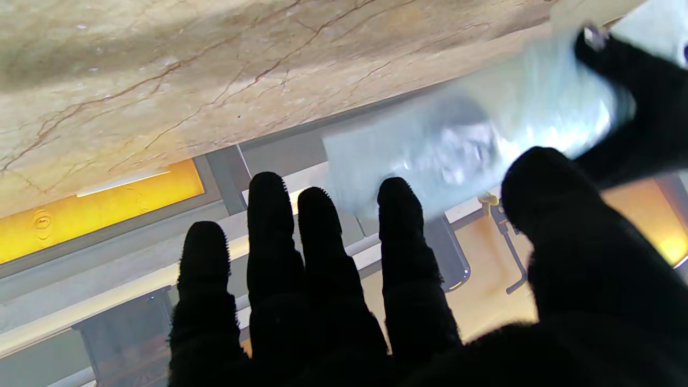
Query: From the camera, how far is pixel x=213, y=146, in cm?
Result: roughly 45 centimeters
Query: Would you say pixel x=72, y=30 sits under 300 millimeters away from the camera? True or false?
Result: true
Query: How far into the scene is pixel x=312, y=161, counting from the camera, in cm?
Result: roughly 55 centimeters
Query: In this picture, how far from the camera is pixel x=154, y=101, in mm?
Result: roughly 269 millimeters
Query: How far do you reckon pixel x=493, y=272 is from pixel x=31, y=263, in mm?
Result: roughly 785 millimeters
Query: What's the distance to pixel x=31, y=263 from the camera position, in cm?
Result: roughly 40 centimeters
